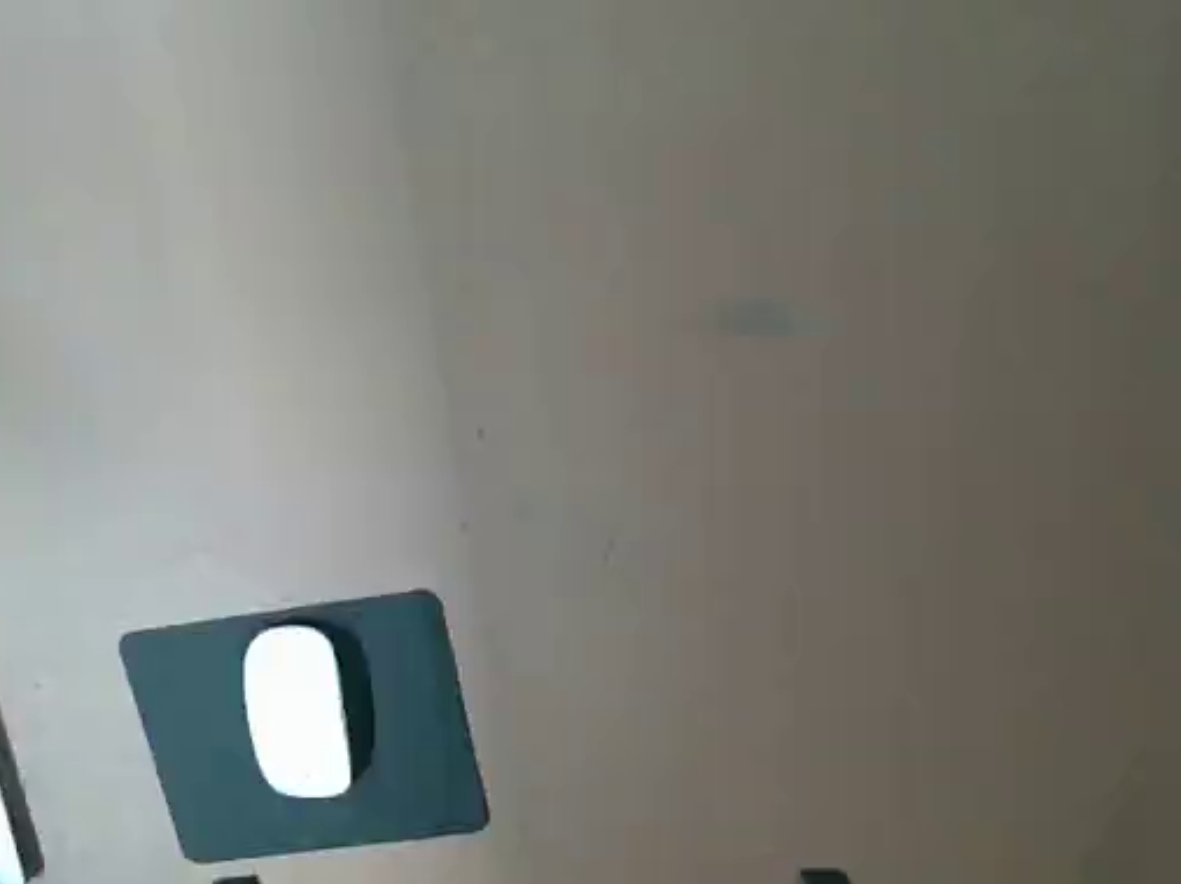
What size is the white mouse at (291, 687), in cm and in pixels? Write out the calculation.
Real size ≈ 10.9 cm
Endpoints: (284, 627), (306, 796)
Size in pixels = √((306 − 284)² + (796 − 627)²) = 170 px
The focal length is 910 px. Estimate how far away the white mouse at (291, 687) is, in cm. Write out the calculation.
Distance = focal length × real size ÷ size in pixels = 910 × 10.9 ÷ 170 = 58.3 cm
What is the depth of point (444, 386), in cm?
50.8
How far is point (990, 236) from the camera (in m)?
0.471
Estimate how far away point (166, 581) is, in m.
0.549
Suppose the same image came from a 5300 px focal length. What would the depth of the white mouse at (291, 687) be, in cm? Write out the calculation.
Distance = focal length × real size ÷ size in pixels = 5300 × 10.9 ÷ 170 = 339.8 cm
